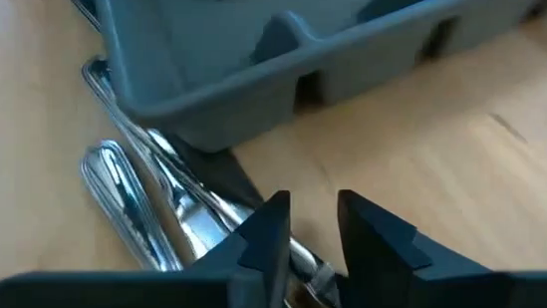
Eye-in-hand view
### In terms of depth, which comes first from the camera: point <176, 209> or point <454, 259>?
point <454, 259>

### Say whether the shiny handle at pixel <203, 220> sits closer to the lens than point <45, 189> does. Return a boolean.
True

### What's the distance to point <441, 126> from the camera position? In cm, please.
13.4

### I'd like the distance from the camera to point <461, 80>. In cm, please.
14.3

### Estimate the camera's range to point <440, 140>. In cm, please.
13.1

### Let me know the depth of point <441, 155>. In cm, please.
12.7

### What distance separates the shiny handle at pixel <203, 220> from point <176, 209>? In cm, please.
1.3

